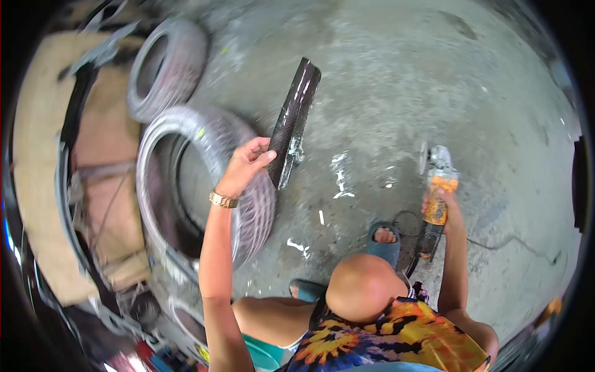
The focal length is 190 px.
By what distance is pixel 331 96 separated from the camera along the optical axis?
0.571m

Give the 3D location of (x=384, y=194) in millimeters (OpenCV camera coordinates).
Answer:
(289, 37, 582)

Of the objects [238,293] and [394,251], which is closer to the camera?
[394,251]

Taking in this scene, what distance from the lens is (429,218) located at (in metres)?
0.343

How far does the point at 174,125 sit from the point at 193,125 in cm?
12.0

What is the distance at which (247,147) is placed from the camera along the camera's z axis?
0.344 meters

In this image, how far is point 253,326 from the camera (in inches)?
15.16

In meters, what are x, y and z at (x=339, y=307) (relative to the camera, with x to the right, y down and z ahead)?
(0.069, 0.198, 0.252)

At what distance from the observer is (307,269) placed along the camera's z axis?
710mm

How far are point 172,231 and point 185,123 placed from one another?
25.00 inches

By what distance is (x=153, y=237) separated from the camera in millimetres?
665

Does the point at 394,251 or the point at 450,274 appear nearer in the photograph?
the point at 450,274

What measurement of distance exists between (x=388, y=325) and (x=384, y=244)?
36.7 cm

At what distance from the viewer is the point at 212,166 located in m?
0.478

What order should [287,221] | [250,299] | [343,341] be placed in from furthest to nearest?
[287,221], [250,299], [343,341]

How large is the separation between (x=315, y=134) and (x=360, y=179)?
208 millimetres

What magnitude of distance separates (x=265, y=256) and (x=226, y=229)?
484mm

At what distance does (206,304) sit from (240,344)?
108mm

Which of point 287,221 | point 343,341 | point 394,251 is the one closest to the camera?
point 343,341

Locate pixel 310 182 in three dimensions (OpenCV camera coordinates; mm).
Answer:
(47, -3, 650)

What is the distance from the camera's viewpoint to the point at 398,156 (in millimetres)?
548

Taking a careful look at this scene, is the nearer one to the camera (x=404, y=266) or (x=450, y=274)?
(x=450, y=274)

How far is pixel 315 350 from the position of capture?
20.1cm
